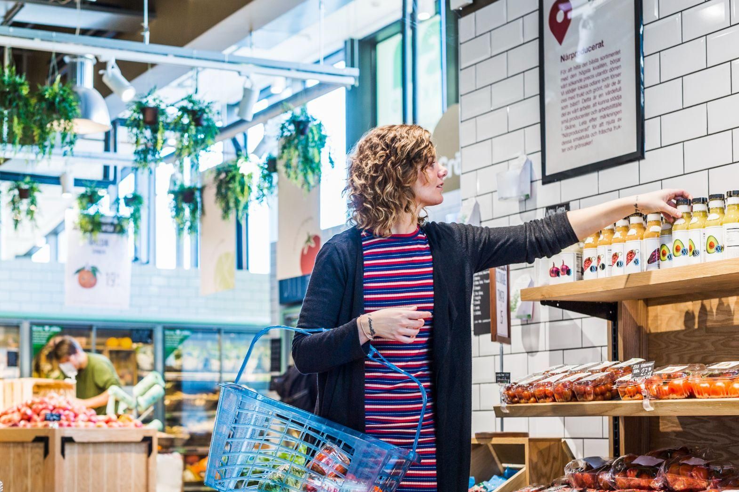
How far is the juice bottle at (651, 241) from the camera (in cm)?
302.1
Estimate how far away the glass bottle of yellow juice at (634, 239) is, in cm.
305.7
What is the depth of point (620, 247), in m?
3.12
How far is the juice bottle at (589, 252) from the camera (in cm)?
325.0
